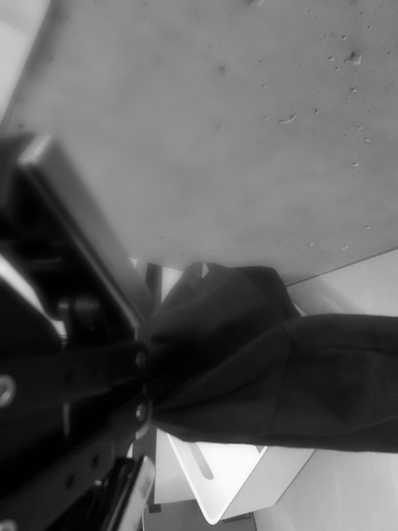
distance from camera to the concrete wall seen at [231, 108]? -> 427 mm
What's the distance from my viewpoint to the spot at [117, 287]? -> 113 mm
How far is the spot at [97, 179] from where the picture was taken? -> 534 mm
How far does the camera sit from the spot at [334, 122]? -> 444 mm
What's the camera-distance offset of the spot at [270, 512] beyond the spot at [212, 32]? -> 429 mm
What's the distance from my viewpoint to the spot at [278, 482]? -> 734 mm
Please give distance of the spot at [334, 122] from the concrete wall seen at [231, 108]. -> 112 mm
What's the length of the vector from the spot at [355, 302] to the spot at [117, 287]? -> 718 mm
